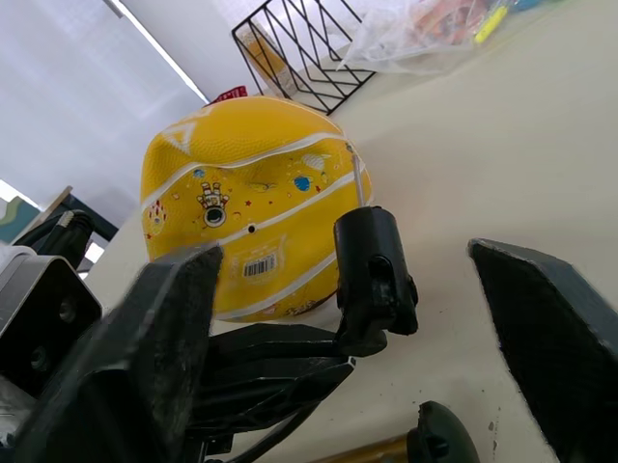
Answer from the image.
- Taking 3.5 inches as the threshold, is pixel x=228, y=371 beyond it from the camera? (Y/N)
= Y
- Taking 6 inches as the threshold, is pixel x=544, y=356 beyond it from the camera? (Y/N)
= N
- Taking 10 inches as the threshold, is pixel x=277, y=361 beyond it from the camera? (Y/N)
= N
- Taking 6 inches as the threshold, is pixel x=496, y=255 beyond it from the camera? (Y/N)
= N
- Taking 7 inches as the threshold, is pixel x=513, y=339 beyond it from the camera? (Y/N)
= N
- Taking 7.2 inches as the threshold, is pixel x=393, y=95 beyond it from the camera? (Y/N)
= Y
